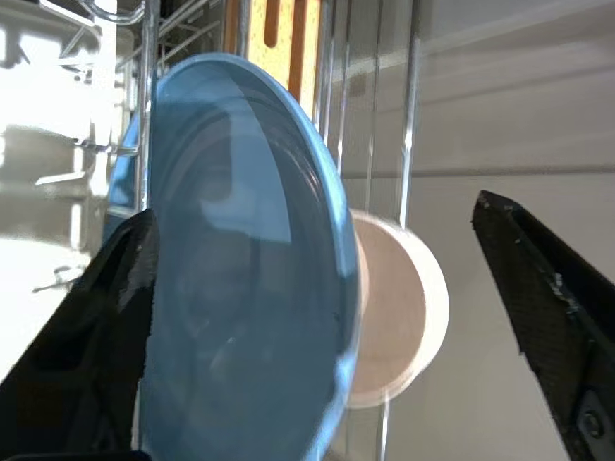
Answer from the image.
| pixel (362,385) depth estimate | 27.2 centimeters |
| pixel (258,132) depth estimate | 20.4 centimeters |
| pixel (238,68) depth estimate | 19.1 centimeters |
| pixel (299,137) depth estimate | 17.3 centimeters |
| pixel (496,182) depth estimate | 36.0 centimeters |
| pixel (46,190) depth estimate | 57.5 centimeters |
